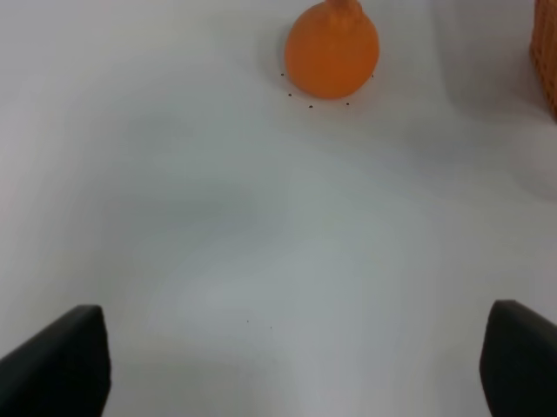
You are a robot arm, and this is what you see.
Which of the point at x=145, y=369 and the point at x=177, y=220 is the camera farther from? The point at x=177, y=220 is more distant.
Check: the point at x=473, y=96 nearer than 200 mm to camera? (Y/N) N.
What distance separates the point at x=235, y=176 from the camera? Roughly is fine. Somewhere near 434 mm.
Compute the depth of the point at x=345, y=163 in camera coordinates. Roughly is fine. I'd estimate 443 mm.
